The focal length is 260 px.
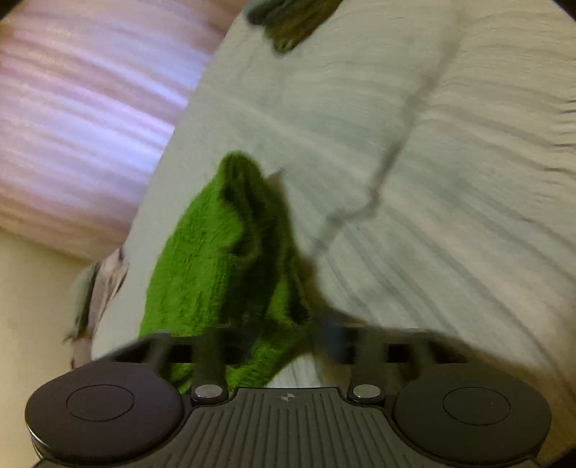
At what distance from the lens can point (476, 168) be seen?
107 millimetres

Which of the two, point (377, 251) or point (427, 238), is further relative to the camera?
point (377, 251)

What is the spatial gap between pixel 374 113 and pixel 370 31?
0.131 metres

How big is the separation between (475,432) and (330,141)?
0.225m

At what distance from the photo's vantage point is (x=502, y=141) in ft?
0.310

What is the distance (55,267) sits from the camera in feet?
5.116

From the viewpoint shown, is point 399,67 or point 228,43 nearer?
point 399,67

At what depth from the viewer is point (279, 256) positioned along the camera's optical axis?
189 millimetres

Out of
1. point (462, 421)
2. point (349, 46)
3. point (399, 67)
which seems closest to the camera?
point (462, 421)

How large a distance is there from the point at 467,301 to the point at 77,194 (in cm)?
220.1

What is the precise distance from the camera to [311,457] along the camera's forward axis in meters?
0.038

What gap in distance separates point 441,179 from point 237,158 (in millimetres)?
165

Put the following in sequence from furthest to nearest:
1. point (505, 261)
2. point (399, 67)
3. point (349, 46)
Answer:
point (349, 46)
point (399, 67)
point (505, 261)

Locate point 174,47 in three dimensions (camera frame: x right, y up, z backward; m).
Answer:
(-0.714, 1.301, -1.264)

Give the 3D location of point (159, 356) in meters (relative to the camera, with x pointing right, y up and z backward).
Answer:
(-0.038, -0.033, -0.070)

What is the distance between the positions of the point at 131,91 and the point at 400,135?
1847 mm

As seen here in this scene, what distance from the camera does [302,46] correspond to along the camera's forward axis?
344 millimetres

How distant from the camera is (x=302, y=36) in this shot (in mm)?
343

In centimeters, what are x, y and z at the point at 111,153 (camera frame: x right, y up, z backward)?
(-121.6, 65.5, -150.2)

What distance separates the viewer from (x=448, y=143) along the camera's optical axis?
0.124 metres

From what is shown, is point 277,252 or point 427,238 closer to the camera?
point 427,238

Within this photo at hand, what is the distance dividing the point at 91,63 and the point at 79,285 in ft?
4.588

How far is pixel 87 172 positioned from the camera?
147.9 cm
